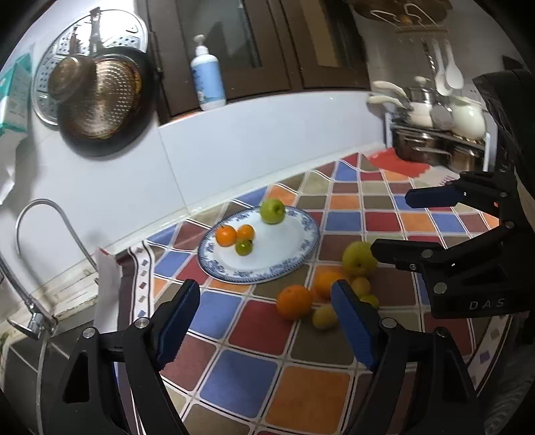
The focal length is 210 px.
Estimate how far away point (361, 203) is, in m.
0.41
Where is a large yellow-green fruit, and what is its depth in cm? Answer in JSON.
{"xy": [358, 258], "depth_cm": 23.1}
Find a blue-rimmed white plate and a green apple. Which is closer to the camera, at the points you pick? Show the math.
Blue-rimmed white plate: at (267, 249), depth: about 34.3 cm
Green apple: at (273, 211), depth: about 38.3 cm
Depths: 34.3 < 38.3
Closer: blue-rimmed white plate
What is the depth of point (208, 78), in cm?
33.6
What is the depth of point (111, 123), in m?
0.25
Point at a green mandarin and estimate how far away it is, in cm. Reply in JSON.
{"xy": [243, 247], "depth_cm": 33.3}
